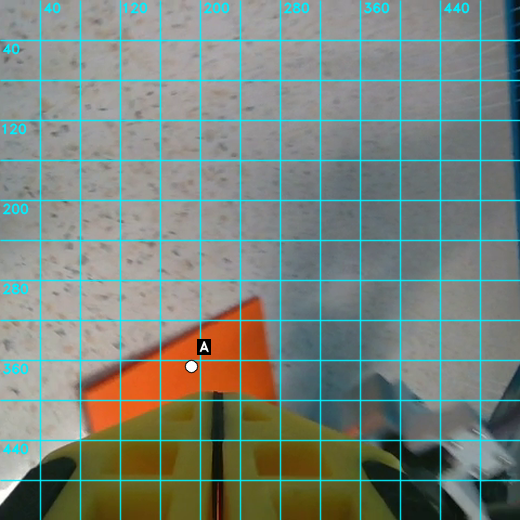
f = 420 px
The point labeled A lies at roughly 184 mm from the camera.
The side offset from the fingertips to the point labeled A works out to 12 mm left.
